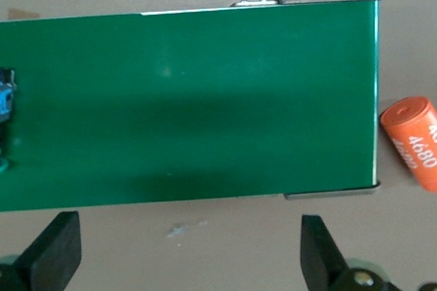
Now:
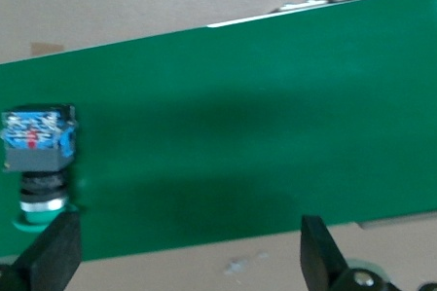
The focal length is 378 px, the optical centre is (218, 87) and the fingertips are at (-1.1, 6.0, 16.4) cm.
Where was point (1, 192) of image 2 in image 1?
out of view
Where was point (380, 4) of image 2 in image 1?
[319, 10]
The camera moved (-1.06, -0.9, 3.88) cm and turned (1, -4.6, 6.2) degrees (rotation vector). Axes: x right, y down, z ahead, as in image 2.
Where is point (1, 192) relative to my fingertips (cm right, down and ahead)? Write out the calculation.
Same point in image 1: out of view, so can't triangulate
Depth by eye ≈ 26.5 cm
Right of the camera ≈ -15.4 cm
Down from the camera ≈ 7.4 cm
Offset = (right, down, depth) − fingertips = (-15.4, 7.4, 26.5) − (-1.1, 6.0, 16.4) = (-14.3, 1.4, 10.1) cm
Between the fingers? no
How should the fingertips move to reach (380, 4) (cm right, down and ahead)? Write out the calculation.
Same point in image 1: (319, 10)
Lens distortion: small
With the camera's turn undone = (319, 10) rotated by (-1, 4.6, -6.2) degrees = (343, 3)
Shift in x = 343 − 380 = -37 px
Pixels from centre = 343 − 218 = 125 px
Depth = (focal length × move right − pixels from centre × move ahead) / shift = (378 × (-1.06) − 125 × 3.88) / (-37) = (-400.68 − 485) / (-37) = -885.68 / (-37) = 23.9 cm
Right of the camera = (x − centre x) × depth / focal length = (380 − 218) × 23.9 / 378 = 10.2 cm
Down from the camera = (y − centre y) × depth / focal length = (4 − 87) × 23.9 / 378 = -5.2 cm
Offset = (right, down, depth) − fingertips = (10.2, -5.2, 23.9) − (-1.1, 6.0, 16.4) = (11.3, -11.2, 7.5) cm
Between the fingers? no
